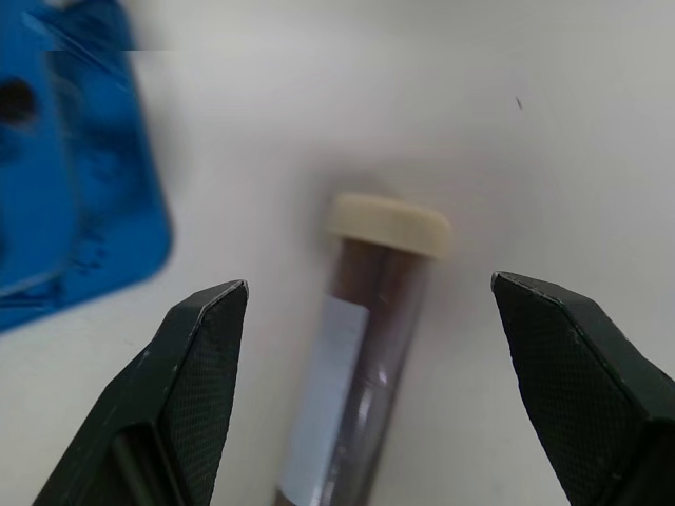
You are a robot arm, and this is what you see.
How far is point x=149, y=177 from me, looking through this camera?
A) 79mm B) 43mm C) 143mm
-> C) 143mm
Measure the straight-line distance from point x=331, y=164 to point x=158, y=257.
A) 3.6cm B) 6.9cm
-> B) 6.9cm
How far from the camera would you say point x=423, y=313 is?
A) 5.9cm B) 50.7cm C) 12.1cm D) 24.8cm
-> C) 12.1cm
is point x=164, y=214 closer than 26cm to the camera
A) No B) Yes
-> B) Yes
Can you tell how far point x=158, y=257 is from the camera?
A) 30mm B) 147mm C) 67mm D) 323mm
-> B) 147mm
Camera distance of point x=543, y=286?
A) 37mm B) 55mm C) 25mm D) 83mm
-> D) 83mm
